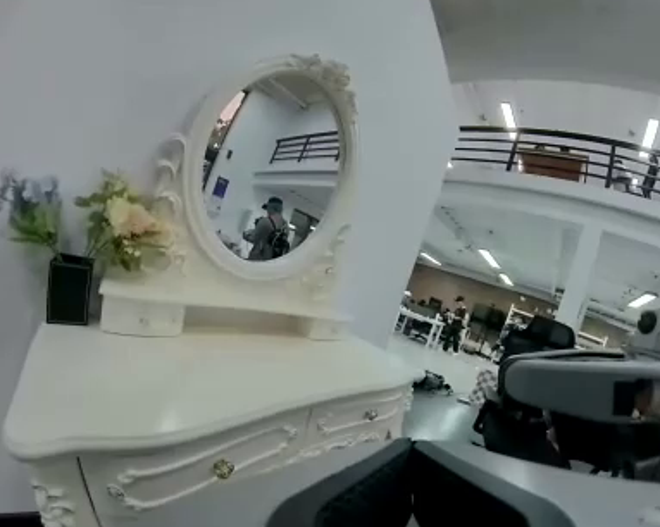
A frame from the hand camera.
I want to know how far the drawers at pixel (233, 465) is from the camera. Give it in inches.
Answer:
14.7
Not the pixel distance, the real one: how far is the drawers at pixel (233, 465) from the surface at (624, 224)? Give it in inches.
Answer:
143.8
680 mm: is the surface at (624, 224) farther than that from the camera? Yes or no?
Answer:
Yes.
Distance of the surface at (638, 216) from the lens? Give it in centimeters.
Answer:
159.4
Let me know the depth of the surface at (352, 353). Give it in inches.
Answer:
32.6
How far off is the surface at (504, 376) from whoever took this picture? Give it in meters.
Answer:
0.114
